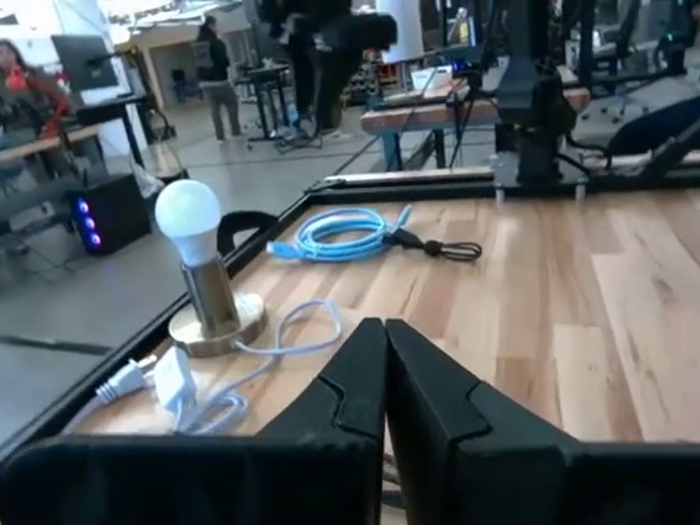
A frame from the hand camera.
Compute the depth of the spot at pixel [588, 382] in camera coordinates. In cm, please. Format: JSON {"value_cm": 34.0}
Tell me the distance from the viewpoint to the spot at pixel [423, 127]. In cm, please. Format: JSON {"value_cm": 183.2}
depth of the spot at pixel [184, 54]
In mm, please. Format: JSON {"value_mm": 4879}
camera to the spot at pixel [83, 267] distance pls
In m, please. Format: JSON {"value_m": 3.346}
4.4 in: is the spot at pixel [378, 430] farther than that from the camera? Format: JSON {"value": false}
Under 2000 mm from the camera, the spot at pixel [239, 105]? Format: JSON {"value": false}
